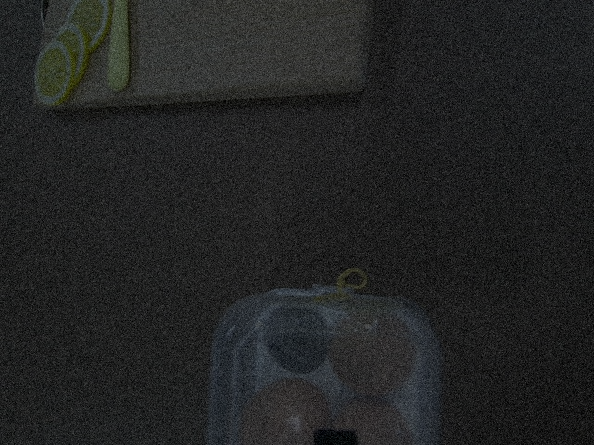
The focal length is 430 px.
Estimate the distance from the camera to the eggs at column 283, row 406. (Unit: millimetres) 219 mm
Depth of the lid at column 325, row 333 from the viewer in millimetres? 226 mm
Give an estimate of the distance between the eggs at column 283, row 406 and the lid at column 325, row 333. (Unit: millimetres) 42 mm
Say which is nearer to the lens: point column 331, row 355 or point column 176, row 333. point column 331, row 355
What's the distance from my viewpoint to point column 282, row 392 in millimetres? 225 mm
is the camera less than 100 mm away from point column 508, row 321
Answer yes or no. no
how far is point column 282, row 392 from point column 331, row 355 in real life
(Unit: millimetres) 35 mm
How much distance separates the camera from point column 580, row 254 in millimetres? 212 mm
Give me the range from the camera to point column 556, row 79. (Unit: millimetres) 223 mm
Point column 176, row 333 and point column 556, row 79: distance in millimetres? 296 mm
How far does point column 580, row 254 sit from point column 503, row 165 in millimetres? 58 mm
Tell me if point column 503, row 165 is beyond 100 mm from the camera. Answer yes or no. yes
